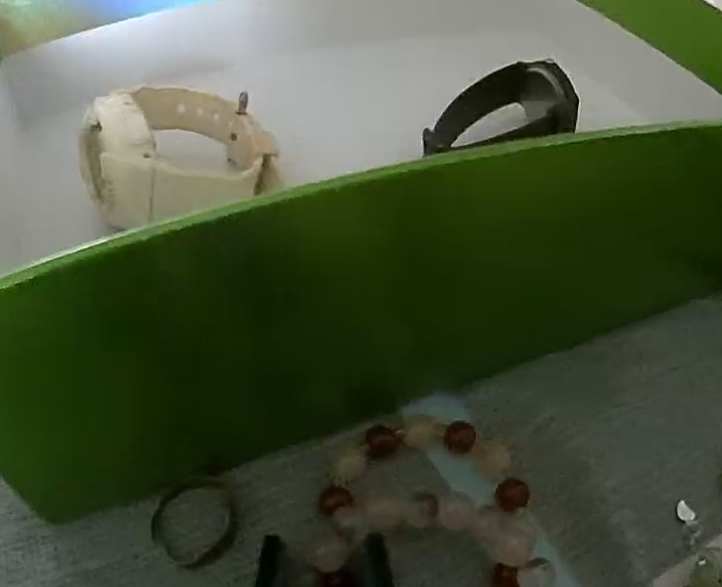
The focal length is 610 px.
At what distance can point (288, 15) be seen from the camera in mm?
267

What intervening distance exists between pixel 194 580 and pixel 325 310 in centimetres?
6.4

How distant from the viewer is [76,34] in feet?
0.75

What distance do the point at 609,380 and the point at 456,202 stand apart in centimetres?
8.5

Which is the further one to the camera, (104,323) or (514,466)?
(514,466)

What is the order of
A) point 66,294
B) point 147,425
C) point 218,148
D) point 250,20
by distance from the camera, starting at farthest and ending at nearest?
point 250,20
point 218,148
point 147,425
point 66,294

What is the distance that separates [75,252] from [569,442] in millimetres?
121

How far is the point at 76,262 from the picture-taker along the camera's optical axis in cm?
8.1

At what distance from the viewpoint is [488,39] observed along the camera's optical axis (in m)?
0.31

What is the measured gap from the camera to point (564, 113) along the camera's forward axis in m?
0.21

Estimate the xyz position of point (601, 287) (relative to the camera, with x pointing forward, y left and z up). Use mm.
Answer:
(148, -61, 3)

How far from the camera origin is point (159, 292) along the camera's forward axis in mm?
91

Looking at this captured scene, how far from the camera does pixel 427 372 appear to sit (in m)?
0.14

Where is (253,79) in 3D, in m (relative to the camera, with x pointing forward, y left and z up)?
(0.261, 0.046, 0.097)

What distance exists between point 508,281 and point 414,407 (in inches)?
1.64

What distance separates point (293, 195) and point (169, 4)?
20.2 cm

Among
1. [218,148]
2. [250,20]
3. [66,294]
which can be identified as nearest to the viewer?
[66,294]

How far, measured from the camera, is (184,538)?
122mm

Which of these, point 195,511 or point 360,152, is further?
point 360,152

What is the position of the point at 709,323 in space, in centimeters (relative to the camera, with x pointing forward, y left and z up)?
(17.7, -11.4, -0.5)

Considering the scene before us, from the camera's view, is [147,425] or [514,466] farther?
[514,466]

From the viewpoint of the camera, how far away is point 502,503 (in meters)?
0.13

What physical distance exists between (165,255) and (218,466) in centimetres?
6.4
